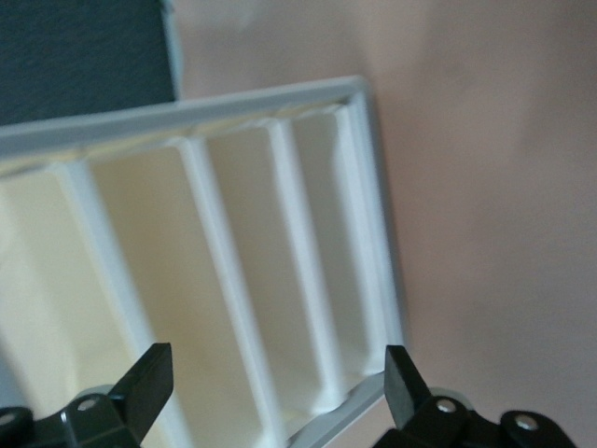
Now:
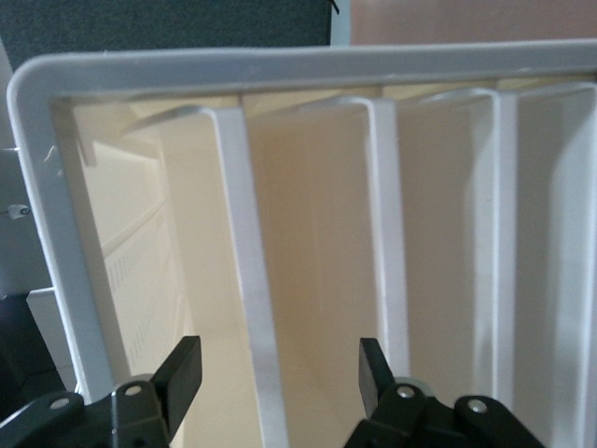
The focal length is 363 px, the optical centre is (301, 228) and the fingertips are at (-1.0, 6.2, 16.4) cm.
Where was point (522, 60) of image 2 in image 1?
[285, 98]
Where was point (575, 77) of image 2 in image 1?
[327, 102]
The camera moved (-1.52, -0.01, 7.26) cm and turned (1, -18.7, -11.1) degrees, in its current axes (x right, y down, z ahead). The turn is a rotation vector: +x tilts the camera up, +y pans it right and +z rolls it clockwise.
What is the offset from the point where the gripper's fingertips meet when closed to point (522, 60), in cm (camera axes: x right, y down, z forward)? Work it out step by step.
In image 1: (285, 98)
Lens distortion: small
With the camera's turn undone = (285, 98) rotated by (-1, 18.7, 11.1) degrees = (432, 110)
Disparity in x = 432 − 522 = -90 px
Pixels from centre = 432 − 301 = 131 px
Depth = (focal length × move right − pixels from centre × move ahead) ÷ disparity = (363 × (-1.52) − 131 × 7.26) ÷ (-90) = (-551.76 − 951.06) ÷ (-90) = -1502.82 ÷ (-90) = 16.7 cm
Right of the camera ≈ 10.3 cm
Down from the camera ≈ -7.8 cm
Offset = (right, down, depth) − fingertips = (10.3, -7.8, 16.7) − (-1.0, 6.2, 16.4) = (11.3, -14.0, 0.3) cm
Between the fingers? no
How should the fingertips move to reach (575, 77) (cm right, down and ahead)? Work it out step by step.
In image 1: (327, 102)
Lens distortion: small
With the camera's turn undone = (327, 102) rotated by (-1, 18.7, 11.1) degrees = (479, 118)
Disparity in x = 479 − 575 = -96 px
Pixels from centre = 479 − 301 = 178 px
Depth = (focal length × move right − pixels from centre × move ahead) ÷ disparity = (363 × (-1.52) − 178 × 7.26) ÷ (-96) = (-551.76 − 1292.28) ÷ (-96) = -1844.04 ÷ (-96) = 19.2 cm
Right of the camera = (x − centre x) × depth ÷ focal length = (575 − 301) × 19.2 ÷ 363 = 14.5 cm
Down from the camera = (y − centre y) × depth ÷ focal length = (77 − 228) × 19.2 ÷ 363 = -8.0 cm
Offset = (right, down, depth) − fingertips = (14.5, -8.0, 19.2) − (-1.0, 6.2, 16.4) = (15.5, -14.2, 2.8) cm
Between the fingers? no
